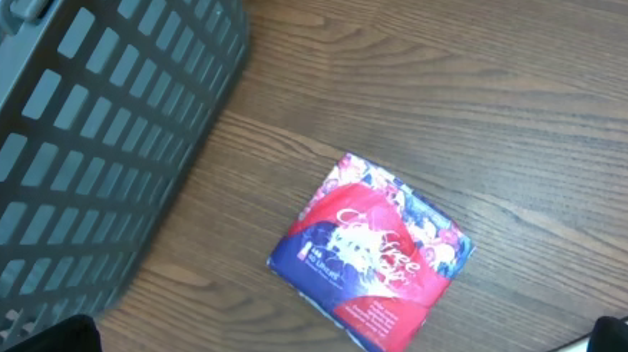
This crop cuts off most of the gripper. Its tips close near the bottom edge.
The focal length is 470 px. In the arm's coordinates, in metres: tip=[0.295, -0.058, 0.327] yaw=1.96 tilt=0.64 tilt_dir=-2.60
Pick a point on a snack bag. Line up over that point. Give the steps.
Snack bag: pixel (370, 255)
Where the gripper would land: (373, 281)
Error right in the picture ≈ -0.002 m
Error up in the picture ≈ 0.020 m
Picture right, in the arm's axes = (cos(yaw), sin(yaw)) = (cos(1.96), sin(1.96)) = (-0.379, 0.925)
Picture up, in the arm's axes = (-sin(yaw), cos(yaw)) = (-0.925, -0.379)
Move = error right · picture right + error up · picture up = -0.002 · (-0.379, 0.925) + 0.020 · (-0.925, -0.379) = (-0.018, -0.009) m
New position = tip + move = (0.295, -0.058) + (-0.018, -0.009) = (0.277, -0.067) m
Length of the move = √((-0.018)² + (-0.009)²) = 0.02012 m
Lined up to begin with (within 0.02 m)? 0.02012 ≥ 0.02, so no
